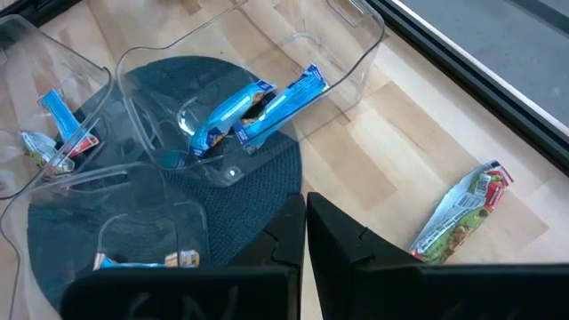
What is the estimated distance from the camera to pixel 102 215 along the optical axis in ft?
1.204

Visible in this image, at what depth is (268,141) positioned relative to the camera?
359mm

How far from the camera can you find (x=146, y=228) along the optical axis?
35.3cm

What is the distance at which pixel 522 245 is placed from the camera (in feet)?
0.892

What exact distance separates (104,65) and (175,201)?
286 mm

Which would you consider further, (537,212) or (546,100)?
(546,100)

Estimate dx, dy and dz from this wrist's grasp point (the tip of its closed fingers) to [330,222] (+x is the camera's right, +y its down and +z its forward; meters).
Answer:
(0.003, -0.001, -0.030)

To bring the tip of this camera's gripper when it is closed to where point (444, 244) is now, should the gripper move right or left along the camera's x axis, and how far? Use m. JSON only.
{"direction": "right", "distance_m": 0.141}

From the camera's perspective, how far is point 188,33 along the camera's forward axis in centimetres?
46.0

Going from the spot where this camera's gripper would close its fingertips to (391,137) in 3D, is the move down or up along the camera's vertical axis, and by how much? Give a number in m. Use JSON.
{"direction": "up", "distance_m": 0.043}

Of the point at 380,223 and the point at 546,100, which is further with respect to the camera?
the point at 546,100

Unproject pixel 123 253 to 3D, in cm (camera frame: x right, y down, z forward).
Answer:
(-19.2, 11.5, 34.6)

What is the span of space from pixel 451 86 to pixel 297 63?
195 mm

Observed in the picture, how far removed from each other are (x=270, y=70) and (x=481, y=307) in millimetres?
396

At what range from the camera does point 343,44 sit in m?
0.395

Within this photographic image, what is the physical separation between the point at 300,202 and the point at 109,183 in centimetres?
26.8

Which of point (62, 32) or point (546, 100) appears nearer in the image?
point (62, 32)

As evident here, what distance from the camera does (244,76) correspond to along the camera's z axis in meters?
0.405

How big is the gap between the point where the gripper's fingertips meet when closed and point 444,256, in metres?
0.222

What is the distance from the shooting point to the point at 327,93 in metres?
0.367

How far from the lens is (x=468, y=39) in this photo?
129.2 cm

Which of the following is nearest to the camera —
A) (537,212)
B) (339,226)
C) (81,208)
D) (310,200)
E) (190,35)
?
(339,226)

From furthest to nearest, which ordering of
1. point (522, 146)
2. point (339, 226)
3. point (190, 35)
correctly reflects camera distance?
1. point (190, 35)
2. point (522, 146)
3. point (339, 226)

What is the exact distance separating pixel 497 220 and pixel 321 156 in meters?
0.189

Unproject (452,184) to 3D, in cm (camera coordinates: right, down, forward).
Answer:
(18.0, 2.7, 30.5)

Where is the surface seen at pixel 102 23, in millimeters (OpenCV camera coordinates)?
(-320, -241, 510)

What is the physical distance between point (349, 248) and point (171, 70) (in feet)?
1.442
